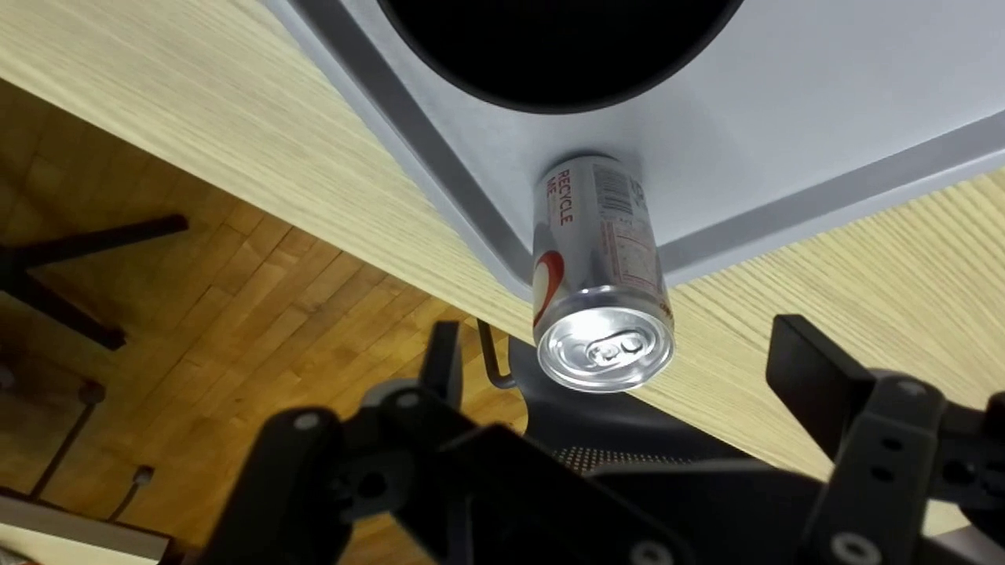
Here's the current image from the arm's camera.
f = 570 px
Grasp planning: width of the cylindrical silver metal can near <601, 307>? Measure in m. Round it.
about 0.05 m
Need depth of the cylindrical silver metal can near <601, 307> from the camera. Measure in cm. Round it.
about 21 cm
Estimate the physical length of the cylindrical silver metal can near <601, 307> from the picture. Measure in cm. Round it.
about 11 cm
